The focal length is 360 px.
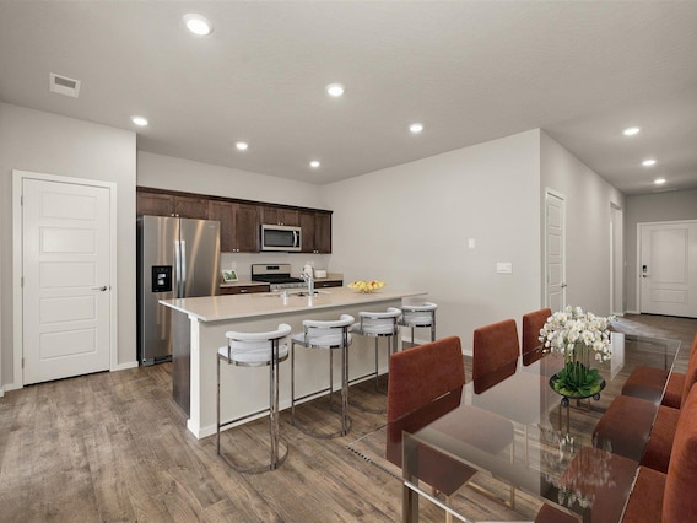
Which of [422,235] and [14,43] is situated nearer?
[14,43]

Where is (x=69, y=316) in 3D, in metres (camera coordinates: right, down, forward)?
(-2.90, 0.57, 3.69)

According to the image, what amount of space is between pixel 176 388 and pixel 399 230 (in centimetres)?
372

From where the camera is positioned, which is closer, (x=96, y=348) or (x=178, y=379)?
(x=178, y=379)

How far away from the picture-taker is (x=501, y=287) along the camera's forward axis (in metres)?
4.38

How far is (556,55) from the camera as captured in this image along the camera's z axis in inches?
102

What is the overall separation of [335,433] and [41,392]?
2.89 metres

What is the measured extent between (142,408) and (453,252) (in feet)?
12.8

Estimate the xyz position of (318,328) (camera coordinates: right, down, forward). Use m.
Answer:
(-0.22, 0.49, 2.61)

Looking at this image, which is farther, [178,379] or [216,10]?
[178,379]

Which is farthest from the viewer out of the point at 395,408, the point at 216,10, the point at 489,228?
the point at 489,228

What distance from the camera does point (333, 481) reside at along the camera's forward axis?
205cm

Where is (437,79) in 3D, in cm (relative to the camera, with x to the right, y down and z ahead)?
(72, -148, 292)

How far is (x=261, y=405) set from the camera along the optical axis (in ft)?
9.42

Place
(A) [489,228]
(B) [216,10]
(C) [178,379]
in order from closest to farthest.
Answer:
1. (B) [216,10]
2. (C) [178,379]
3. (A) [489,228]

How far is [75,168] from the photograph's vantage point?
3.71m

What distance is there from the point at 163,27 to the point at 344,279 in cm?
479

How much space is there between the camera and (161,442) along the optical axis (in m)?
2.45

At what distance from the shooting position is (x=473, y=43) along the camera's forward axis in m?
2.45

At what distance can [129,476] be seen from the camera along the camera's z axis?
2.08 metres

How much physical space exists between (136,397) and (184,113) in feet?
9.06

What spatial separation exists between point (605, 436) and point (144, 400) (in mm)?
3351

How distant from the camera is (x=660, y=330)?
6208 millimetres
